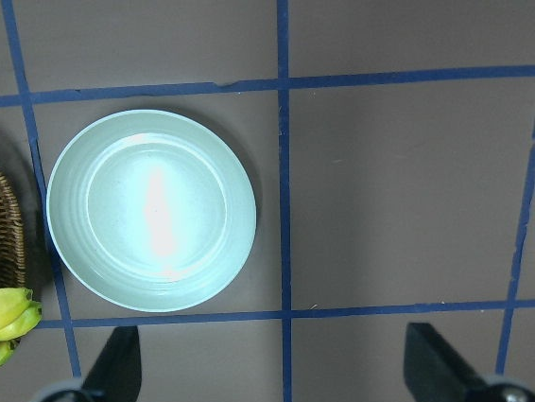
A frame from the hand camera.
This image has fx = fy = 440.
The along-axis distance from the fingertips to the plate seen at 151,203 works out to 273 mm.
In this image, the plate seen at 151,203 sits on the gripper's left.
